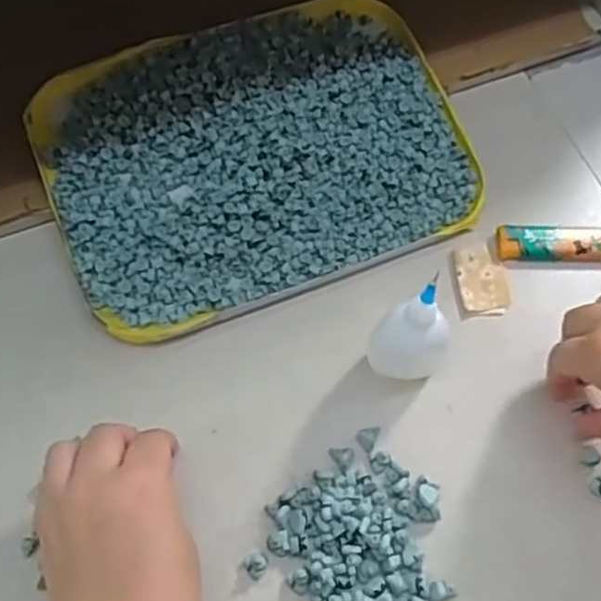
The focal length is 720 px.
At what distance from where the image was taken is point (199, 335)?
0.440 metres

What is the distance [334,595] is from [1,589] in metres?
0.174

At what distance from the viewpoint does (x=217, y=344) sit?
0.441 metres

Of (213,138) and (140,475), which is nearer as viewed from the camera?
(140,475)

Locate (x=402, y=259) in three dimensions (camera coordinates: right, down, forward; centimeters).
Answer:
(6.7, -2.7, 46.7)

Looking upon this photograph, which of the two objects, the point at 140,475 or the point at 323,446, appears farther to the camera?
the point at 323,446

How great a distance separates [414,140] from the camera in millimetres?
491

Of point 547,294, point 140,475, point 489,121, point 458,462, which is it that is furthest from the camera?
point 489,121

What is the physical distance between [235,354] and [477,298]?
6.23 inches

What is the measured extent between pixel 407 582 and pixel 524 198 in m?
0.263

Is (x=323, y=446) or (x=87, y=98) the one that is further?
(x=87, y=98)

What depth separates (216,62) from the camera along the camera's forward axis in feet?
1.611

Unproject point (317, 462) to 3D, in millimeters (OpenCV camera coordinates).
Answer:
(10, 93, 414)

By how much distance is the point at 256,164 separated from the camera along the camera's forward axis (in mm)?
471

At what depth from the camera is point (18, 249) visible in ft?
1.516

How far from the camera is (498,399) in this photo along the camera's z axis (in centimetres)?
43.4

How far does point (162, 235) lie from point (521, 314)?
233mm

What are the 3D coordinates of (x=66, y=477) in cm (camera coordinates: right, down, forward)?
(-11.2, 8.4, 34.8)

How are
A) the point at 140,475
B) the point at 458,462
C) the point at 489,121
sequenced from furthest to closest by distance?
the point at 489,121
the point at 458,462
the point at 140,475

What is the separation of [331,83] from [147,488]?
30.5 centimetres

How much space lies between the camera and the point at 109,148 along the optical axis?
476 mm

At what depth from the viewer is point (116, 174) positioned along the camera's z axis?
0.473 metres

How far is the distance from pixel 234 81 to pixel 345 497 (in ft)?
0.924
